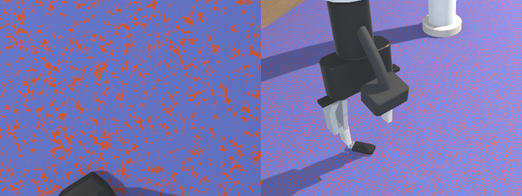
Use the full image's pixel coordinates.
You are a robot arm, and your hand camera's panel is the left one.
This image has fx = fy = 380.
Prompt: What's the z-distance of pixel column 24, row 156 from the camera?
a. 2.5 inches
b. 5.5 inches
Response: b.

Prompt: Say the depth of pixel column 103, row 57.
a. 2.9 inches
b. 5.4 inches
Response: b.

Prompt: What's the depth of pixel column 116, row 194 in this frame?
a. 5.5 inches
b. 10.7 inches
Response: a.

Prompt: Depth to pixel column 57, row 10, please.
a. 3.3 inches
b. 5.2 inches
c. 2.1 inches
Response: b.

